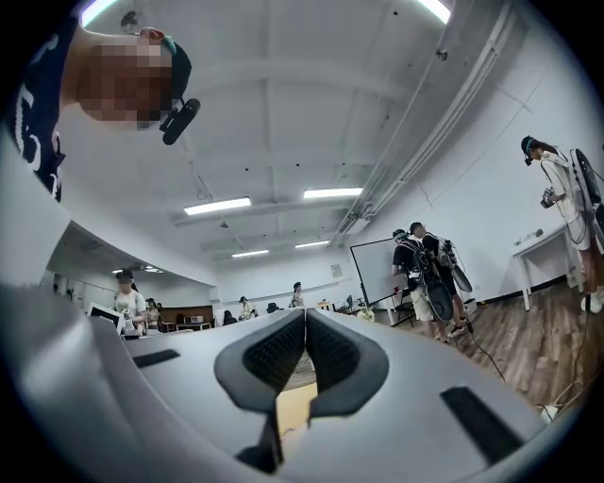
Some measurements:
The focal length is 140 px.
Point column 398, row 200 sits 3.36 m from the camera.
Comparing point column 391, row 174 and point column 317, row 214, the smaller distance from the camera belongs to point column 391, row 174.
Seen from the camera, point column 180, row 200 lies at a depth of 2.86 m.
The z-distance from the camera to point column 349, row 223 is 4.62 m.
